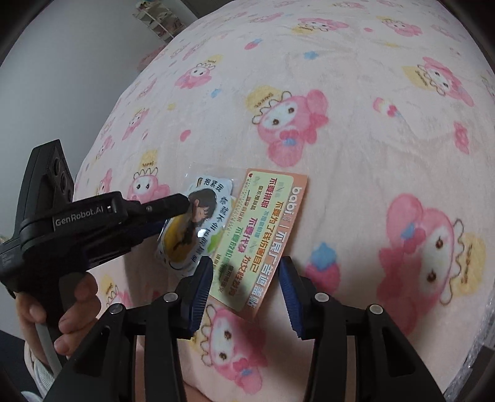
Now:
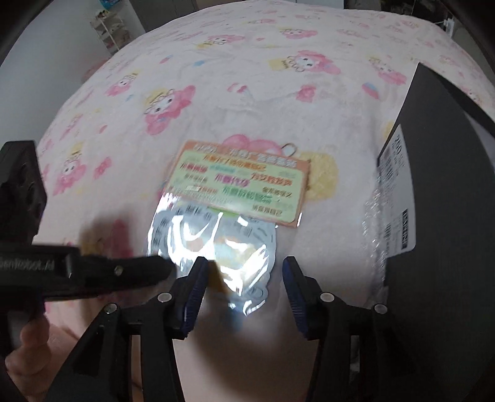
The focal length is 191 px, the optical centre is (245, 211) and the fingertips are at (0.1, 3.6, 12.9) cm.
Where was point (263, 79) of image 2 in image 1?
[411, 99]
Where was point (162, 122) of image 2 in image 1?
[292, 147]
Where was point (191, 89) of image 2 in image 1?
[320, 97]
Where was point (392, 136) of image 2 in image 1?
out of view
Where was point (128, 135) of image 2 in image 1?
[234, 155]
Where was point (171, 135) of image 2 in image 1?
[315, 173]
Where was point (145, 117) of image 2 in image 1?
[257, 131]
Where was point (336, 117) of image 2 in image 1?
[488, 184]
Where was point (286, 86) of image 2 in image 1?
[439, 118]
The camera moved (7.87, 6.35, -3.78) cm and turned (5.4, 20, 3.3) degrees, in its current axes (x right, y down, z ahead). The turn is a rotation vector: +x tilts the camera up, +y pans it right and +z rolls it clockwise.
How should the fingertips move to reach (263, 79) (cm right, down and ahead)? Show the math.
Same point in image 1: (411, 99)
Lens distortion: too large to triangulate
Depth by eye ≈ 19.0 cm
Right of the camera ≈ 2.2 cm
Down from the camera ≈ -16.0 cm
Offset = (right, down, depth) - fingertips = (2.2, -16.0, 19.0) - (0.1, 3.6, 12.9) = (2.1, -19.6, 6.1) cm
Between the fingers? no
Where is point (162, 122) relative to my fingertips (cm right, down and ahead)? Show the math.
Same point in image 1: (292, 147)
Lens distortion: too large to triangulate
Depth by eye ≈ 19.2 cm
Right of the camera ≈ -9.7 cm
Down from the camera ≈ -10.4 cm
Offset = (right, down, depth) - fingertips = (-9.7, -10.4, 19.2) - (0.1, 3.6, 12.9) = (-9.8, -14.0, 6.3) cm
Between the fingers? no
